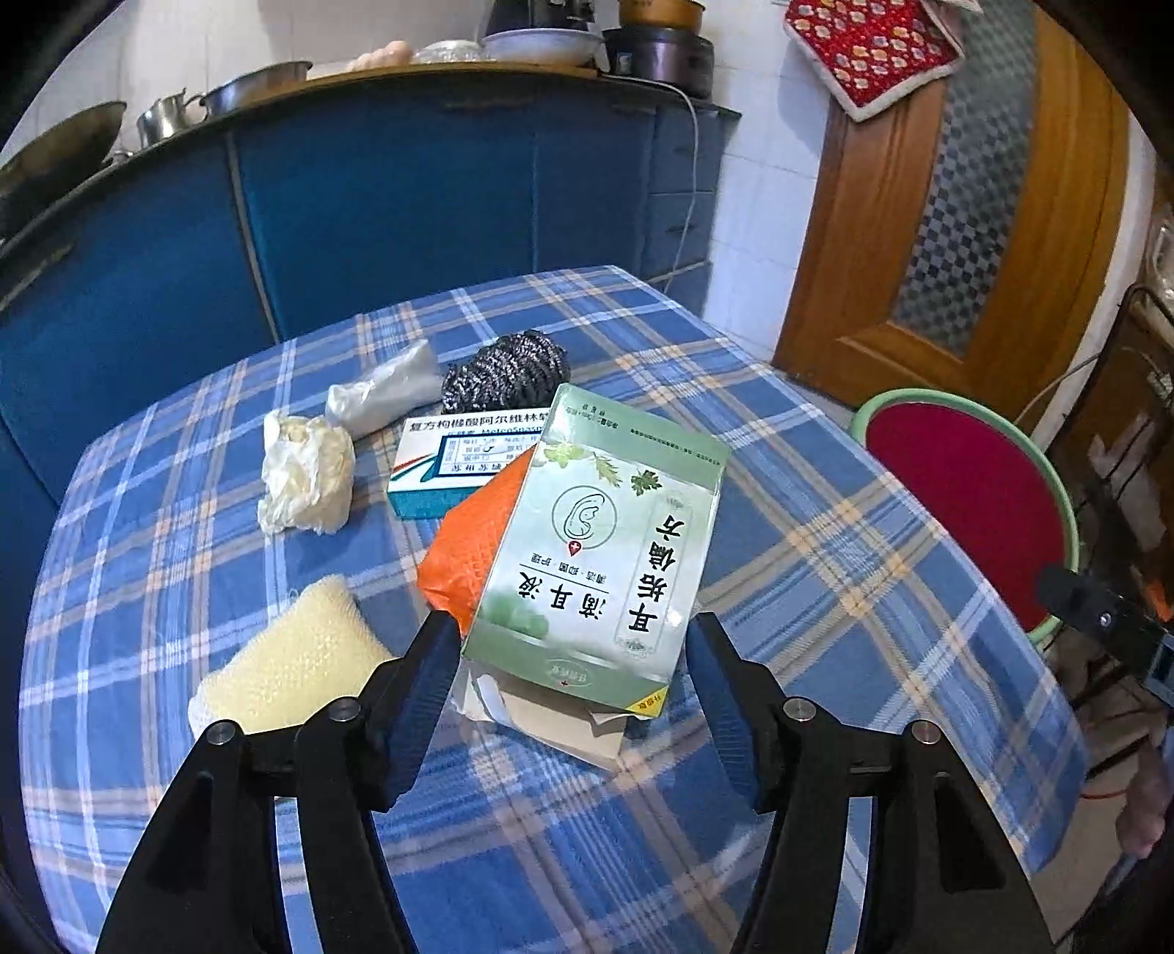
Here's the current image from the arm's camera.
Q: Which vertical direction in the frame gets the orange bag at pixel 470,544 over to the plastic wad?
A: up
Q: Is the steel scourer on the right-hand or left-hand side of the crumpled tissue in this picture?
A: right
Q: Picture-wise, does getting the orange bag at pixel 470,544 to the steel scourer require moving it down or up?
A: up
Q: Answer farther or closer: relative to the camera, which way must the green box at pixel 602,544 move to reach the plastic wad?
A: farther
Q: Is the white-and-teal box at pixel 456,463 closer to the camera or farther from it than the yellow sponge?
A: farther
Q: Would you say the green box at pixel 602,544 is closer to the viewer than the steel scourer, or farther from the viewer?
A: closer
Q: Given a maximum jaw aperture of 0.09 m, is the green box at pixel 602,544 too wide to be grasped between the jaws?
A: no
